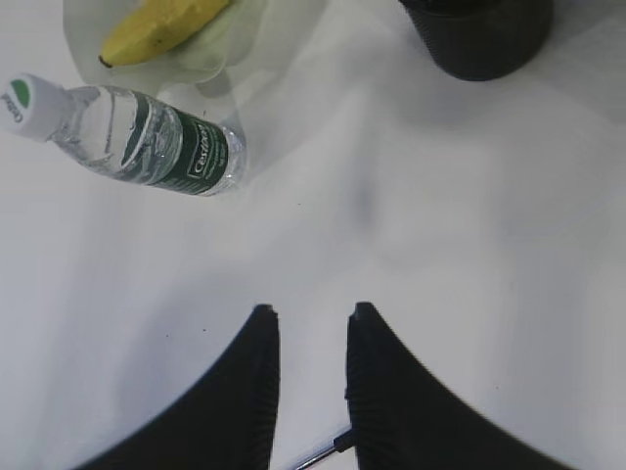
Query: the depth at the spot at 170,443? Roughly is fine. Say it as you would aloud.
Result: six centimetres
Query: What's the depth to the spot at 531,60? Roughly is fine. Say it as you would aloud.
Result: thirty-one centimetres
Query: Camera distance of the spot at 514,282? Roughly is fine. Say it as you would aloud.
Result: thirty centimetres
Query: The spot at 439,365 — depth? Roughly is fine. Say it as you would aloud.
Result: thirty-two centimetres
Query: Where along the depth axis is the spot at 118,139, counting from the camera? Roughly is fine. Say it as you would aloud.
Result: twenty-nine centimetres
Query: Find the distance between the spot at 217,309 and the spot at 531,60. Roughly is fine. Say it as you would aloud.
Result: thirty centimetres
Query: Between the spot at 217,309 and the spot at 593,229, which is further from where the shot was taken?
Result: the spot at 217,309
